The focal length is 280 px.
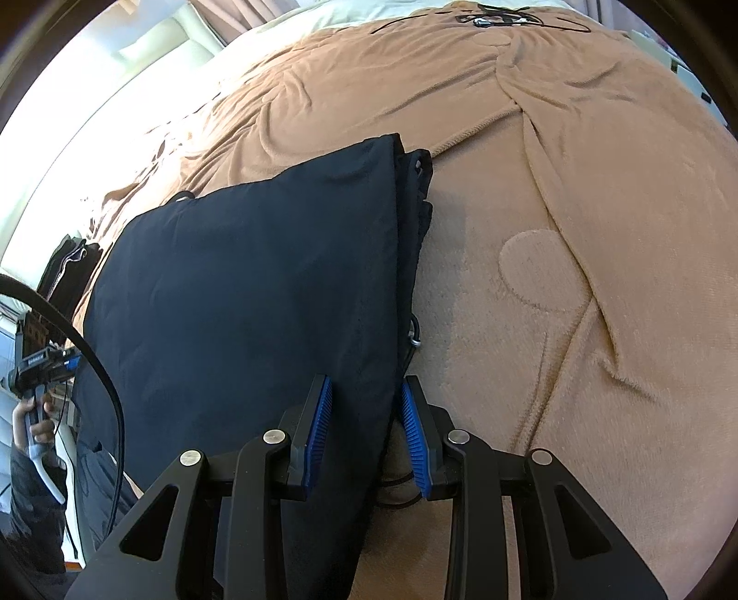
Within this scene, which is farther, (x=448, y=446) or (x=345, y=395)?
(x=345, y=395)

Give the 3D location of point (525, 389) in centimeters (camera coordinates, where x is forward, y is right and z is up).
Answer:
(10.7, 6.5, -3.3)

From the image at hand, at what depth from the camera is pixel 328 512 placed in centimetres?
9.6

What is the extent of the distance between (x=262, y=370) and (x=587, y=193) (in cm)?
19.5

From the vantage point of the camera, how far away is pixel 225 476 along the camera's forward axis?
0.060m

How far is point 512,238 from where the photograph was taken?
131mm

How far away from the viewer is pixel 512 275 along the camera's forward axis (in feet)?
0.410

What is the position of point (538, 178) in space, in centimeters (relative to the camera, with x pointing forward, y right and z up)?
(13.3, 9.6, 7.4)

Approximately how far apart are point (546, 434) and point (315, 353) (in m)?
0.104

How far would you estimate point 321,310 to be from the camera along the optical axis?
128 millimetres

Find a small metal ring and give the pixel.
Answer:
(413,341)

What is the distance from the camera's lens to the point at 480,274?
0.131 m

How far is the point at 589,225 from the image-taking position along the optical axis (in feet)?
0.378

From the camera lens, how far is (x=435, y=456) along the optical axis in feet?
0.224

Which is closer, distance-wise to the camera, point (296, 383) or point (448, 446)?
point (448, 446)

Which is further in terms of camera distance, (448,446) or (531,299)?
(531,299)

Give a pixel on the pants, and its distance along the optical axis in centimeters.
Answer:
(249, 286), 14.5 centimeters

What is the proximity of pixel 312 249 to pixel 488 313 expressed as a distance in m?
0.088

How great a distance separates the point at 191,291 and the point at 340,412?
0.123 meters
